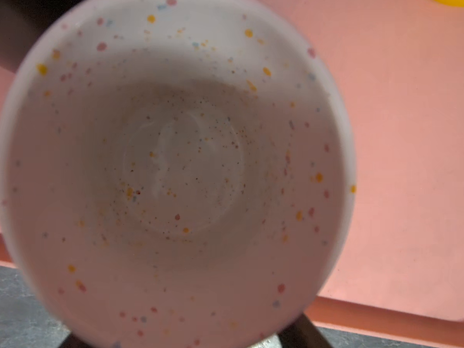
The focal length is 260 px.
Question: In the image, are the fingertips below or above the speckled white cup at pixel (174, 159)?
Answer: In the image, the fingertips are below the speckled white cup at pixel (174, 159).

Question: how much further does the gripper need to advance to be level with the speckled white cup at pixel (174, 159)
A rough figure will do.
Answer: Around 3 in to go.

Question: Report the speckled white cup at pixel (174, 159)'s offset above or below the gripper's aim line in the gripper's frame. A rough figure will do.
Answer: Move 1 in up.

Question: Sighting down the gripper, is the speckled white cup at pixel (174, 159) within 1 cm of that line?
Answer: no

